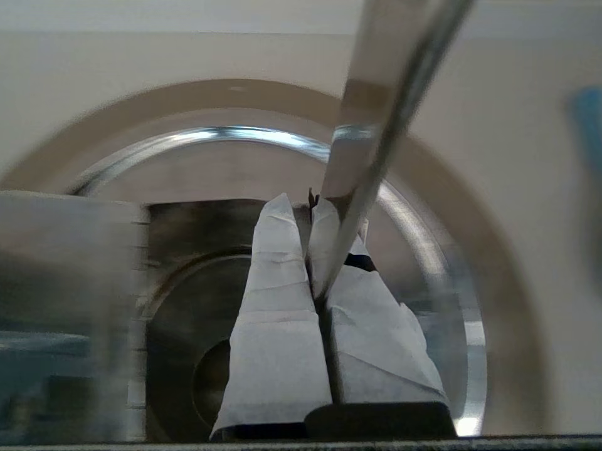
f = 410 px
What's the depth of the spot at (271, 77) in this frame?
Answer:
The spot at (271, 77) has a depth from the camera of 0.250 m.
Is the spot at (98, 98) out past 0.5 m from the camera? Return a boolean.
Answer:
false
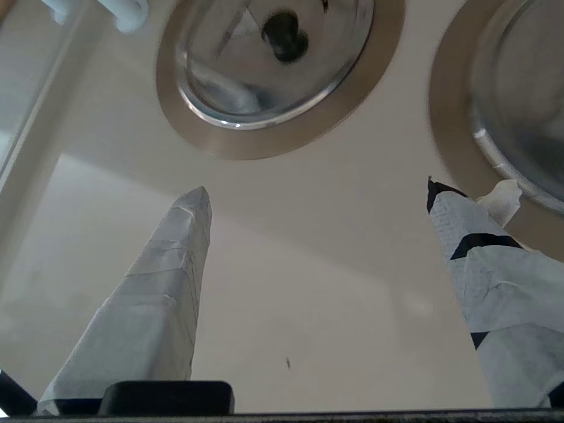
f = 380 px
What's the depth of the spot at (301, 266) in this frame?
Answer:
The spot at (301, 266) has a depth from the camera of 0.365 m.
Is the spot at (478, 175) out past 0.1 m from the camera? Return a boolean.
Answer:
true
